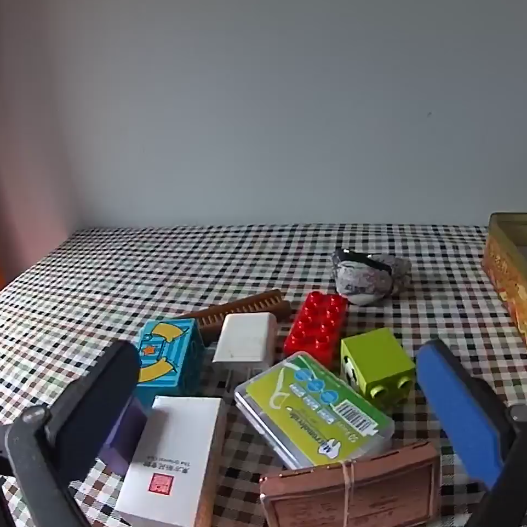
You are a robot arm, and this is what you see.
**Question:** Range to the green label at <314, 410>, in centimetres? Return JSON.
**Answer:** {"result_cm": 15.4}

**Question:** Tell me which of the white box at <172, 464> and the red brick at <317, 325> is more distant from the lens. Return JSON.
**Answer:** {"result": "red brick"}

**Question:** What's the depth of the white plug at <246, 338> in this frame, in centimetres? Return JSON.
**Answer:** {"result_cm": 21.2}

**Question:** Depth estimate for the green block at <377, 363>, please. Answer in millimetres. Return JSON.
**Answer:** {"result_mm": 170}

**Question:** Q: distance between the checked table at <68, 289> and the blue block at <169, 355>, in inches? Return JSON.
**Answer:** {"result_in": 8.9}

